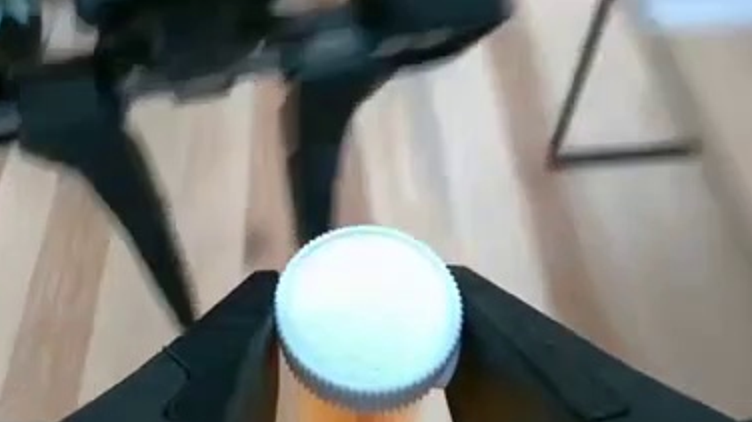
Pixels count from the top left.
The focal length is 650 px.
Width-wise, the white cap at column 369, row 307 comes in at 2.6 cm.
